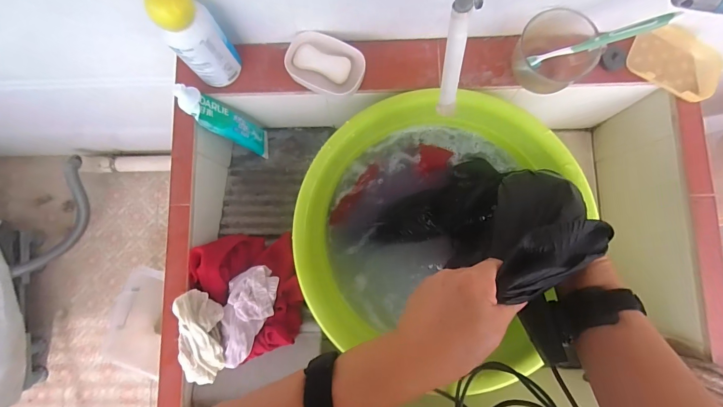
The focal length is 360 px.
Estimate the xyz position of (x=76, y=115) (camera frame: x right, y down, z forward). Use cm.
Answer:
(-83.7, -25.8, 105.3)

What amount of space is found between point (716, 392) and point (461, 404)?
0.336m

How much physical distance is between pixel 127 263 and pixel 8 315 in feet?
1.022

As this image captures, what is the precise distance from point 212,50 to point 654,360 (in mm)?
581

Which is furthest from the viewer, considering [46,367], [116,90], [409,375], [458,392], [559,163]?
[46,367]

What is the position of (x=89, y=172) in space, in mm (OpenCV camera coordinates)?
(-871, -98, 1147)

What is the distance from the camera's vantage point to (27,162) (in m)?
1.187

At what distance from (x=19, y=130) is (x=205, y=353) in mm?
1065

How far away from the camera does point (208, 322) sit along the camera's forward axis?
0.481 metres

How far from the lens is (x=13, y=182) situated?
3.941ft

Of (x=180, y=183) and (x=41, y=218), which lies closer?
(x=180, y=183)

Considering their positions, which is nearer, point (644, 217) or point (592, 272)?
point (592, 272)

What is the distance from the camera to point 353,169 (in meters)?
0.598

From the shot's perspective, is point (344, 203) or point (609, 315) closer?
point (609, 315)

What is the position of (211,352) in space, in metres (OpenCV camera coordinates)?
(-0.199, 0.198, 0.477)

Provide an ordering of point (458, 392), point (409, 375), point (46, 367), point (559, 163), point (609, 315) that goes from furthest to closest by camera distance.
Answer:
point (46, 367)
point (559, 163)
point (458, 392)
point (609, 315)
point (409, 375)

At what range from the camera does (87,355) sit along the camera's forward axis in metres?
1.176

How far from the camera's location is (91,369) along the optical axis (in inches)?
46.06

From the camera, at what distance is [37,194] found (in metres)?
1.245

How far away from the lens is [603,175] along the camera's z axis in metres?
0.667

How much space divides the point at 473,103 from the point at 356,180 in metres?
0.222

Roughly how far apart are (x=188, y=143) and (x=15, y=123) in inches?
34.40

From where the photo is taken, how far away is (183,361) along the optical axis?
48.1cm
